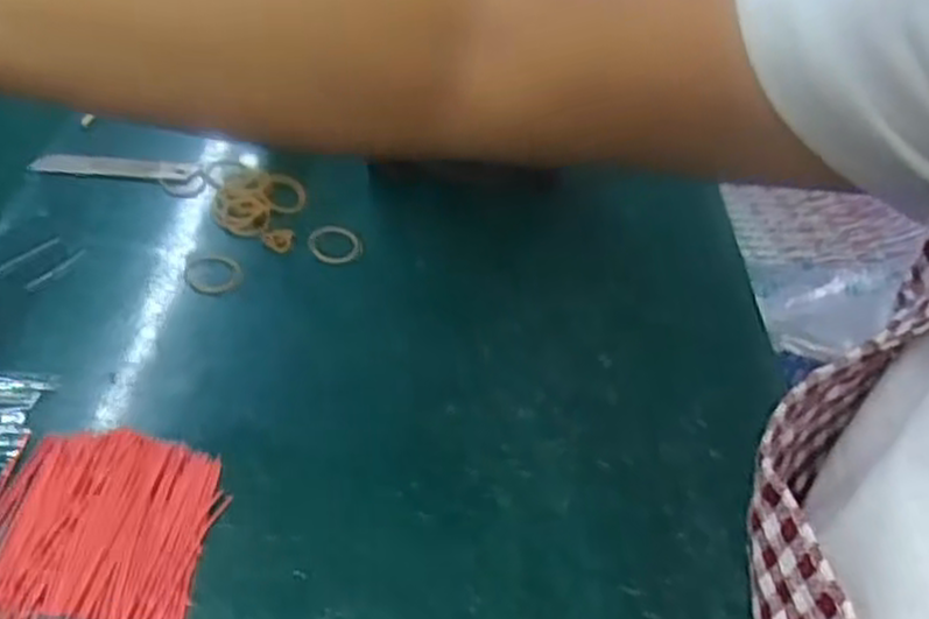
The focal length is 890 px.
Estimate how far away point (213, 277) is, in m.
0.49
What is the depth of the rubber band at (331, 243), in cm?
51.8
